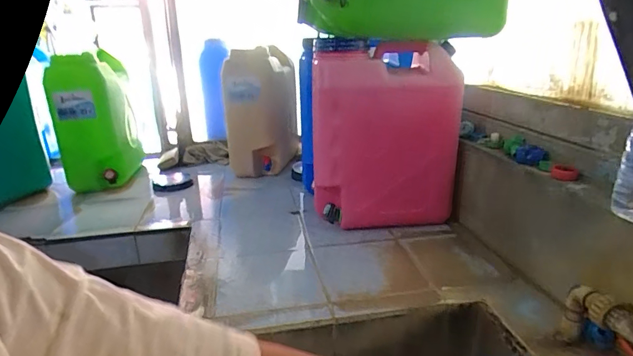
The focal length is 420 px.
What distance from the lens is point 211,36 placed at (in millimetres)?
1502

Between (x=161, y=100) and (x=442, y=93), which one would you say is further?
(x=161, y=100)

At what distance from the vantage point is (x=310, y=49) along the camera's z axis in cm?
97.3

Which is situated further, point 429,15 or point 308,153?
point 308,153

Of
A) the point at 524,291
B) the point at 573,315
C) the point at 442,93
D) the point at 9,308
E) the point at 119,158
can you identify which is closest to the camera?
the point at 9,308

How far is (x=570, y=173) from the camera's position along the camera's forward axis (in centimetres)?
71.0

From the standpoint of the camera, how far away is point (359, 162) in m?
0.940

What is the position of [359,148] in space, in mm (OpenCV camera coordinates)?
(94, -65, 931)

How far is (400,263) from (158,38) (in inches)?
44.18

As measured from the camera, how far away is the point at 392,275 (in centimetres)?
83.0

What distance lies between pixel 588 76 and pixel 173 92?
48.78 inches

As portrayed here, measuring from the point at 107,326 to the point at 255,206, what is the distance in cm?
96.6

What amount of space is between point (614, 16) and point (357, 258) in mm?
615

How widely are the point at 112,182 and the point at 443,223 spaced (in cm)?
97.3

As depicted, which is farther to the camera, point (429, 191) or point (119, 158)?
point (119, 158)

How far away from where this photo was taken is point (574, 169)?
28.01 inches

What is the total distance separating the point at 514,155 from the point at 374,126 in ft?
0.935

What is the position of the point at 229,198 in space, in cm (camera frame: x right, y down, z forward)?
(-25.3, 6.1, 122.1)

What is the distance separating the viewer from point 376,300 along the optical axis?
0.746 m

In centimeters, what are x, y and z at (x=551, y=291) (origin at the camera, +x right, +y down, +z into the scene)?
(41.0, 19.8, 73.4)

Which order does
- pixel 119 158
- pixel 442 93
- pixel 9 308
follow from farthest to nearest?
pixel 119 158 → pixel 442 93 → pixel 9 308

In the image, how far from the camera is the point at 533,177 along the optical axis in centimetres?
78.1

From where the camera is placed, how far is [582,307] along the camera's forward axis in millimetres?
609
